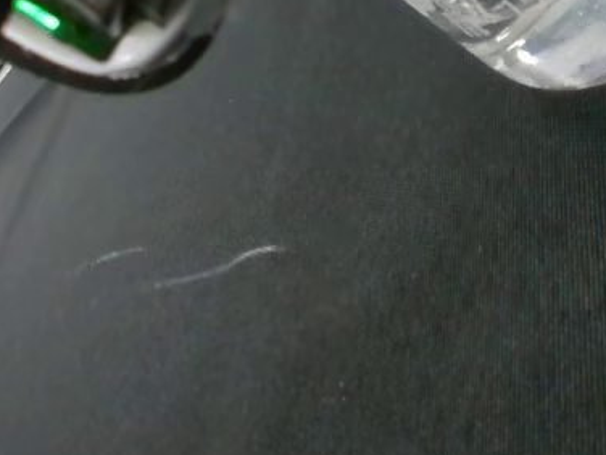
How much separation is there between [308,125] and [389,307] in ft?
0.242

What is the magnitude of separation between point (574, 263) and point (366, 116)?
0.078m

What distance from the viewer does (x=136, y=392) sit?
8.80 inches

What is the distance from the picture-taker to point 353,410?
0.151m

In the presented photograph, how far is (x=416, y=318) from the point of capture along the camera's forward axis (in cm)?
15.0

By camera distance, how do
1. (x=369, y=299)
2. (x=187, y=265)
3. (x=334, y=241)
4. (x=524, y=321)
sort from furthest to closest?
(x=187, y=265) > (x=334, y=241) > (x=369, y=299) > (x=524, y=321)

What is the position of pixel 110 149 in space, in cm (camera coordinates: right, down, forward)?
(-7.1, -2.9, 35.9)

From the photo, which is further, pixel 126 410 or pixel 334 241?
pixel 126 410

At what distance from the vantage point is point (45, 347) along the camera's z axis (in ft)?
0.985

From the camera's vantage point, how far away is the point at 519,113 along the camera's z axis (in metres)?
0.155

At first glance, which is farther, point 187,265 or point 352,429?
point 187,265

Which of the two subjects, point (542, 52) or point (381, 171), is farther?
point (381, 171)

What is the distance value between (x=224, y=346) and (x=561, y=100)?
0.279ft

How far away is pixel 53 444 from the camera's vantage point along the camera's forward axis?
251 mm

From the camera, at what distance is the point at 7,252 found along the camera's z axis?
1.366 ft

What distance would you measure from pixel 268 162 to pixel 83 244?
118mm

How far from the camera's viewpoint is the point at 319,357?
166 mm

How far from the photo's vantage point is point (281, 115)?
0.776 feet

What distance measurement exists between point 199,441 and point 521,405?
82 millimetres

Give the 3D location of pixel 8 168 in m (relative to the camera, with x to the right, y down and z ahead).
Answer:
(-0.156, -0.031, 0.519)

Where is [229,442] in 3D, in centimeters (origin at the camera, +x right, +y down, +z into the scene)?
(-1.3, 3.9, 17.7)

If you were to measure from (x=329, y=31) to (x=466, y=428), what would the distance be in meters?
0.133

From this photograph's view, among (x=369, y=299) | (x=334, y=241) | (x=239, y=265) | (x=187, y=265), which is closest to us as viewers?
(x=369, y=299)
